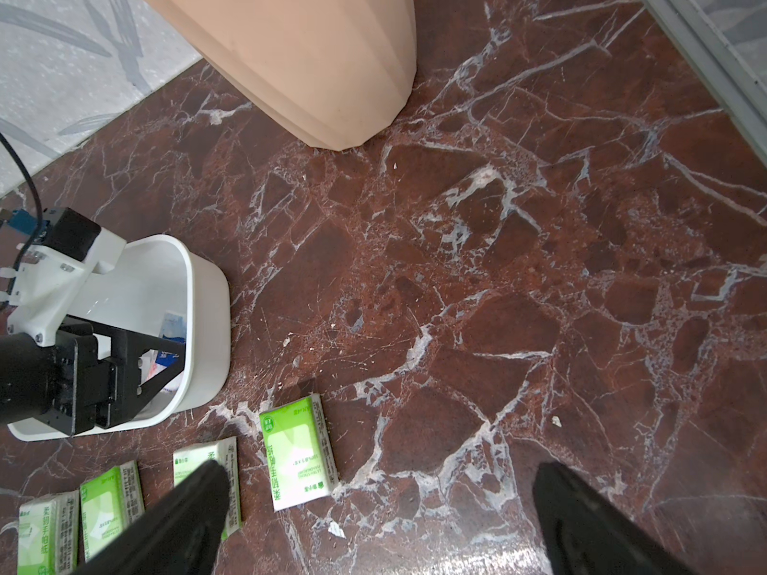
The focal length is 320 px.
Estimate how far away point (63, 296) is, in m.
0.238
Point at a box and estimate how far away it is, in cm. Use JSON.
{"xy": [300, 456], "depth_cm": 26.6}
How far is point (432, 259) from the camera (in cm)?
29.6
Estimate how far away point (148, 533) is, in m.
0.066
